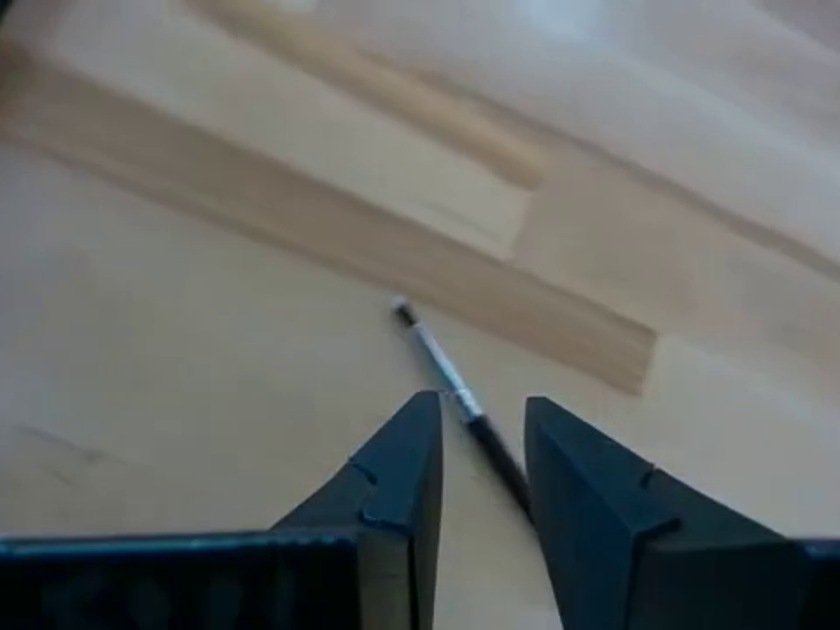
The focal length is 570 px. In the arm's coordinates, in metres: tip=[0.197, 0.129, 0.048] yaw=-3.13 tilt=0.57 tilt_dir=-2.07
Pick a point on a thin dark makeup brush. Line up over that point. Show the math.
Thin dark makeup brush: at (438, 357)
Where the gripper would land: (426, 414)
Gap right in the image: about 0.003 m
Gap up in the image: about 0.015 m
Image right, in the arm's axes = (cos(yaw), sin(yaw)) = (cos(-3.13), sin(-3.13)) = (-1.000, -0.012)
Image up, in the arm's axes = (-sin(yaw), cos(yaw)) = (0.012, -1.000)
Move = gap right * image right + gap up * image up = 0.003 * (-1.000, -0.012) + 0.015 * (0.012, -1.000) = (-0.003, -0.015) m
Target = tip + move = (0.197, 0.129) + (-0.003, -0.015) = (0.194, 0.114) m
Length of the move = sqrt((-0.003)^2 + (-0.015)^2) = 0.015 m
Already lined up (within 0.02 m)? 0.015 < 0.02, so yes
